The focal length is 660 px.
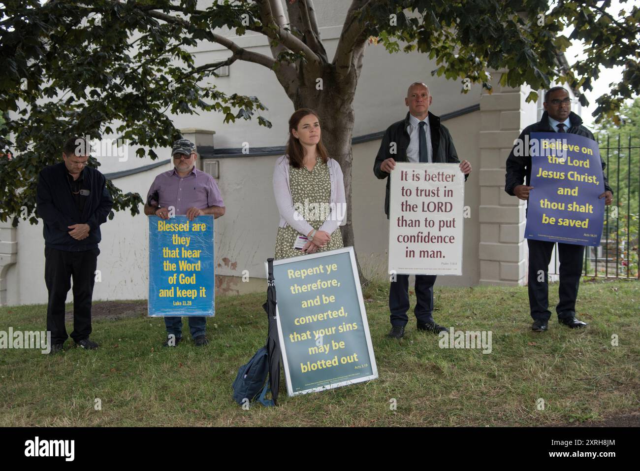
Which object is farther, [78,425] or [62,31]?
[62,31]

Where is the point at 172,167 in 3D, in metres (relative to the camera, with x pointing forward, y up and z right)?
(14.15, 1.47, -3.17)

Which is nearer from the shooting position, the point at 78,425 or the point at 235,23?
the point at 78,425

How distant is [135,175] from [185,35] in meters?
7.59

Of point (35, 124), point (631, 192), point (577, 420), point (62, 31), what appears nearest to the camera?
point (577, 420)

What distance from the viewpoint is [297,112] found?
198 inches

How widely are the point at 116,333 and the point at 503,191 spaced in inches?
249

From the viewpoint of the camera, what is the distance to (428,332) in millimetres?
6062

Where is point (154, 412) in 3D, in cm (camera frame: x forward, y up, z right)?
(466, -125, -117)

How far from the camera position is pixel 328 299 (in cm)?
484

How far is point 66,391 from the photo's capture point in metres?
5.24

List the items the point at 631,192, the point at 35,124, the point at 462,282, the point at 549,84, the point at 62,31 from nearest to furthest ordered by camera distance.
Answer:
1. the point at 549,84
2. the point at 62,31
3. the point at 35,124
4. the point at 462,282
5. the point at 631,192

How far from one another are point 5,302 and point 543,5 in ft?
54.5

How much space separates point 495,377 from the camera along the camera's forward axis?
16.4ft

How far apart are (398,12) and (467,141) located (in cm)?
570

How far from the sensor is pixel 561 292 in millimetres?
6121

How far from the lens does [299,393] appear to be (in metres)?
4.66

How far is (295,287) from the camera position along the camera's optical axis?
4.75 metres

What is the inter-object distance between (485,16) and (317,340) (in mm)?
3050

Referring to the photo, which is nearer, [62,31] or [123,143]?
[62,31]

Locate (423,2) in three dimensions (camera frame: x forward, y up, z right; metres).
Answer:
(5.23, 1.85, 0.82)

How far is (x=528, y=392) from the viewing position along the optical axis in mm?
4648

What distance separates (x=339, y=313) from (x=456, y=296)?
3882mm
